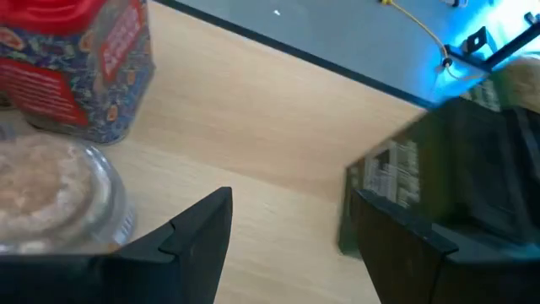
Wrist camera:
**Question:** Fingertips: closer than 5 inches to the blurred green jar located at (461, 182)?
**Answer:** Yep

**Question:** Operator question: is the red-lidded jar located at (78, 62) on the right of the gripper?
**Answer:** Nope

